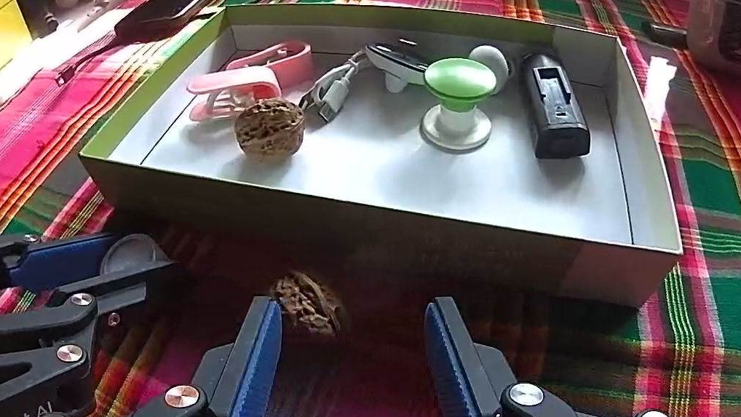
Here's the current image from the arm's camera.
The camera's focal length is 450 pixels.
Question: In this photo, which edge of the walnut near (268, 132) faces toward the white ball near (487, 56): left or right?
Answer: Right

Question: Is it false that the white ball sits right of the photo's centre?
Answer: No

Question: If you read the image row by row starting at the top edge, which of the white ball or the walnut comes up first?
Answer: The white ball

